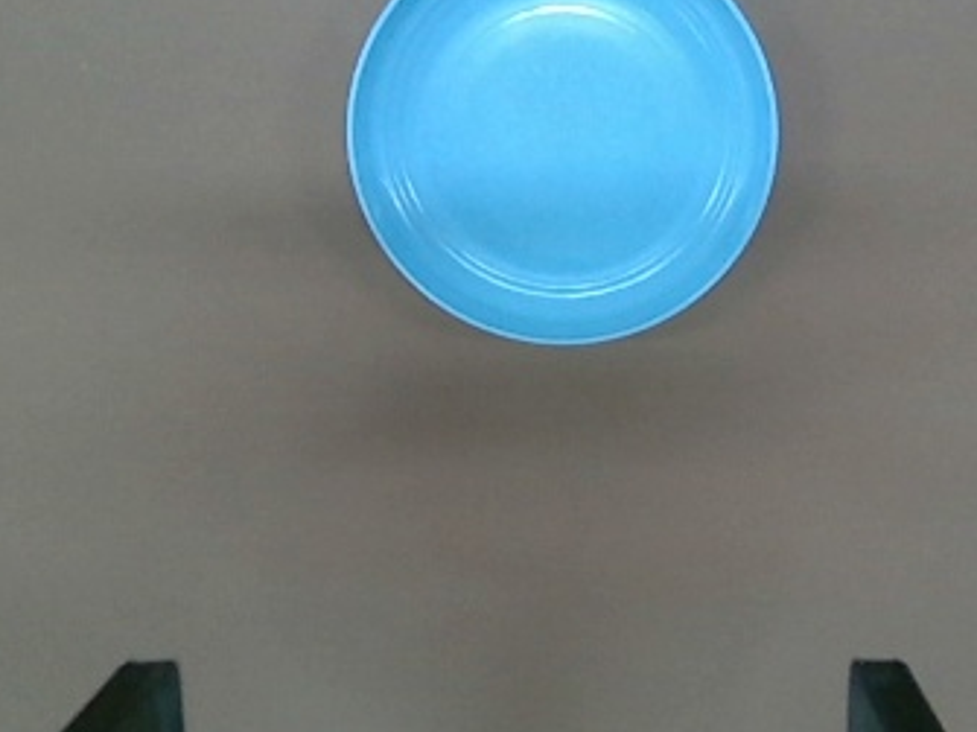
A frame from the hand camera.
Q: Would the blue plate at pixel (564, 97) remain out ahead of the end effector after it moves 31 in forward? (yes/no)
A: no
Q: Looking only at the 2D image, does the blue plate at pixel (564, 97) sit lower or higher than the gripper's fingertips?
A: higher
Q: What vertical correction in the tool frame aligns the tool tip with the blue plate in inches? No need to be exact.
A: 4 up
